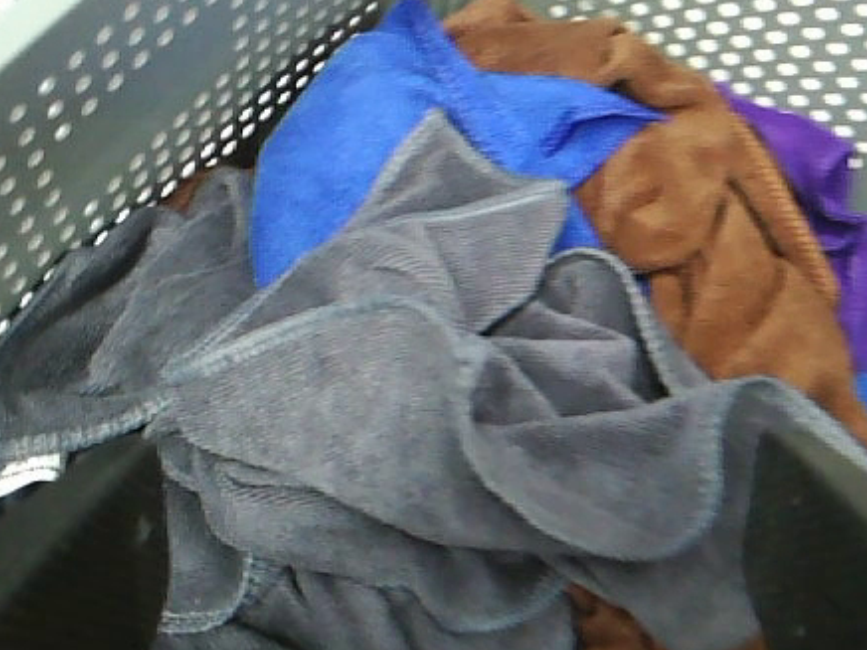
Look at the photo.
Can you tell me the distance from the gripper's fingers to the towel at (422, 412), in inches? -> 5.0
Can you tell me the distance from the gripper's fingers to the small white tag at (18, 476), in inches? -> 7.6
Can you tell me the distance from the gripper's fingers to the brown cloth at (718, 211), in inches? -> 9.8
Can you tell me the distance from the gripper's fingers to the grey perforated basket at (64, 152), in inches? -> 7.3
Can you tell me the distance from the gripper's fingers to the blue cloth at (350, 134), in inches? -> 8.6
